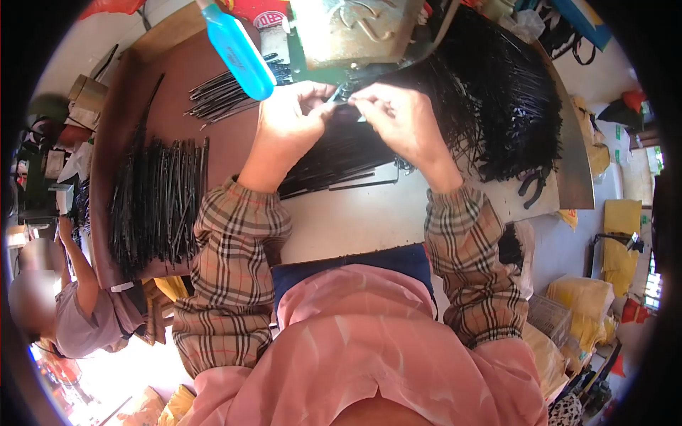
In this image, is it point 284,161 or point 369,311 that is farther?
point 369,311

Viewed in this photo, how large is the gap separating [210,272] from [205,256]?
0.062 feet

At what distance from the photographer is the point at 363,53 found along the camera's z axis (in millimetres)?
141

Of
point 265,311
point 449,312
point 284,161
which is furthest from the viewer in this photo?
point 265,311

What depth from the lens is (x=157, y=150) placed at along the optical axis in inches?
11.39

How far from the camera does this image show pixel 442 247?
0.248 meters

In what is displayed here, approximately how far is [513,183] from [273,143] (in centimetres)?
41.0

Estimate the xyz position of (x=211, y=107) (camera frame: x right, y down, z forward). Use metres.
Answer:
(-0.226, -0.211, 0.297)

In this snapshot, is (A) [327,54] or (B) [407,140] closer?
(A) [327,54]

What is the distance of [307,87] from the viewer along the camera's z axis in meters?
0.202

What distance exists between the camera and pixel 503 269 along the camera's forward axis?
216 millimetres

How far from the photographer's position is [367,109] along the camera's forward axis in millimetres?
228

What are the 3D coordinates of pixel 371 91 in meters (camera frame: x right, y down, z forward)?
(0.038, -0.151, 0.212)

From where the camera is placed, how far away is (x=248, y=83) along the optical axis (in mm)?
114

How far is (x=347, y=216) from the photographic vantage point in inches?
12.37

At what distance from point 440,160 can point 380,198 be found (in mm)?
123

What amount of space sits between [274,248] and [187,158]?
0.237 metres

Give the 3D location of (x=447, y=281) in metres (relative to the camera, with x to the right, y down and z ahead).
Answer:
(0.168, 0.086, 0.297)

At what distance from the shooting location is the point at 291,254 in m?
0.318

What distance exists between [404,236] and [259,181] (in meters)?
0.219

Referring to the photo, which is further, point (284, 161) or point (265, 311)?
point (265, 311)

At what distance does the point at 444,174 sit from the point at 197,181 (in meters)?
0.365

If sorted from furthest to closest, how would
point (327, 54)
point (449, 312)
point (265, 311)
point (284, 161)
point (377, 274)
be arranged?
point (377, 274) > point (265, 311) > point (449, 312) > point (284, 161) > point (327, 54)
